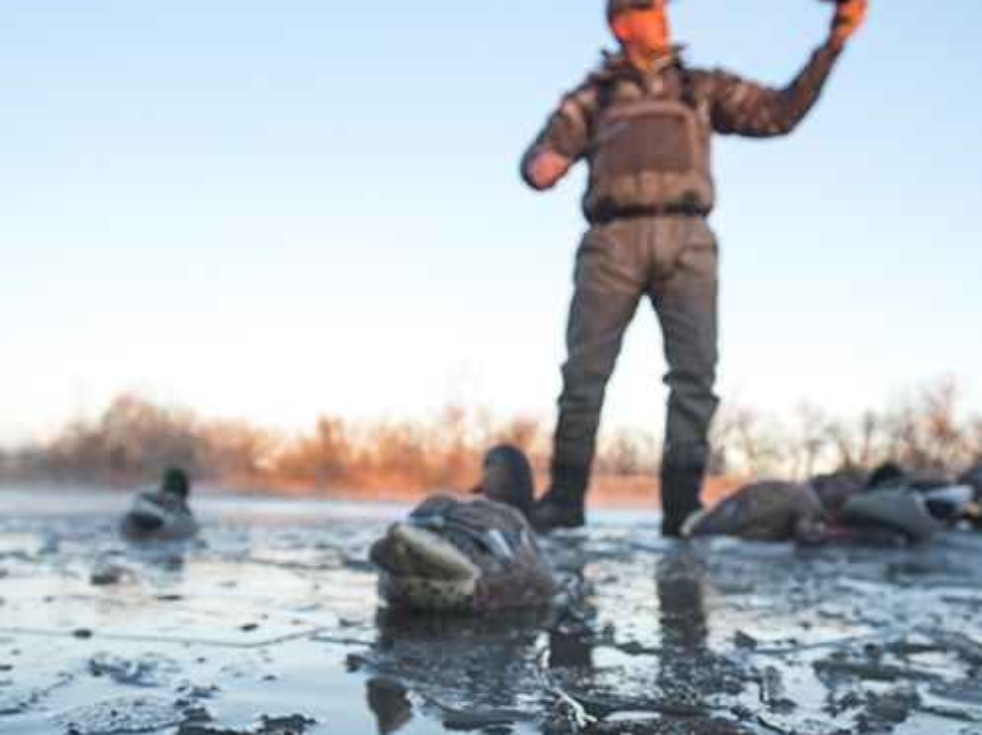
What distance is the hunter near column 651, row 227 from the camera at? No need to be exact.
2.9 m
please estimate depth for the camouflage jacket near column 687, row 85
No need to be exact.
3.0 m
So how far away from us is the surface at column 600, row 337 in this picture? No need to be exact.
2.9 m
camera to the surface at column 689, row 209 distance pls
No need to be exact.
2.9 m
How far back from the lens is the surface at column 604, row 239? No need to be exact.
2.9 m
